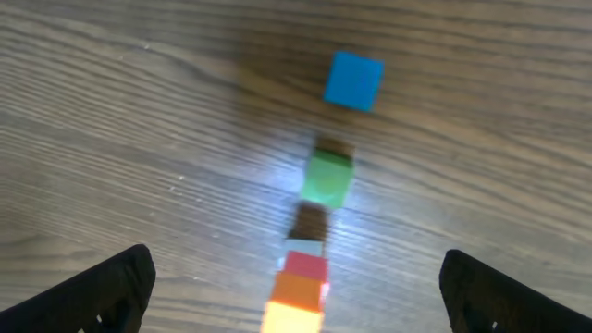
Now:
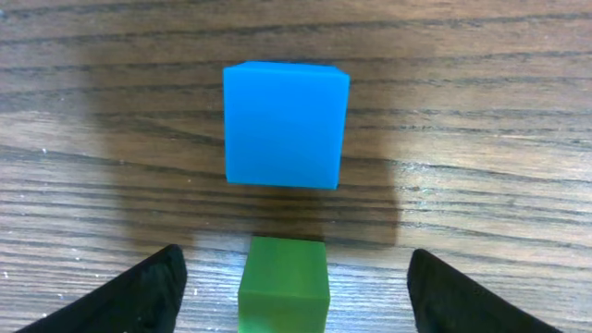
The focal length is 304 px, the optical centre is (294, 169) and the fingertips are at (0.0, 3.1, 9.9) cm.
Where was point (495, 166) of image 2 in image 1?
[447, 133]
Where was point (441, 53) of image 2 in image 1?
[425, 70]
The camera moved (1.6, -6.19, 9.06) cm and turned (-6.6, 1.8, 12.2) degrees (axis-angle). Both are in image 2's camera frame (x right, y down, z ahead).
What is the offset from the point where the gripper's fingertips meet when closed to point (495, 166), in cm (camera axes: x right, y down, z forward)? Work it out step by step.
Match in image 1: (447, 133)
Lens distortion: small
Corrected for the turn = (447, 133) rotated by (6.6, -1.8, -12.2) degrees = (424, 67)
Parallax in y = 67 - 166 = -99 px
Pixels from centre = 67 - 169 = -102 px
Depth = (focal length · move down - pixels from centre · move ahead) / parallax = (304 · (-6.19) - (-102) · 9.06) / (-99) = (-1881.76 - (-924.12)) / (-99) = -957.64 / (-99) = 9.7 cm
Right of the camera = (x - centre x) · depth / focal length = (495 - 294) · 9.7 / 304 = 6.4 cm
Down from the camera = (y - centre y) · depth / focal length = (166 - 169) · 9.7 / 304 = -0.1 cm
From the fingertips = (right, down, depth) - fingertips = (6.4, -0.1, 9.7) - (0.0, 3.1, 9.9) = (6.4, -3.2, -0.2) cm
Would closing now pinch that exact spot? no
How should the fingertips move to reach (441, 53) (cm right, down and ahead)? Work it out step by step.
Match in image 1: (425, 70)
Lens distortion: small
Corrected for the turn = (425, 70) rotated by (6.6, -1.8, -12.2) degrees = (392, 5)
Parallax in x = 392 - 441 = -49 px
Pixels from centre = 392 - 294 = 98 px
Depth = (focal length · move right - pixels from centre · move ahead) / parallax = (304 · 1.6 - 98 · 9.06) / (-49) = (486.4 - 887.88) / (-49) = -401.48 / (-49) = 8.2 cm
Right of the camera = (x - centre x) · depth / focal length = (441 - 294) · 8.2 / 304 = 4.0 cm
Down from the camera = (y - centre y) · depth / focal length = (53 - 169) · 8.2 / 304 = -3.1 cm
From the fingertips = (right, down, depth) - fingertips = (4.0, -3.1, 8.2) - (0.0, 3.1, 9.9) = (4.0, -6.2, -1.7) cm
Would closing now pinch that exact spot? no
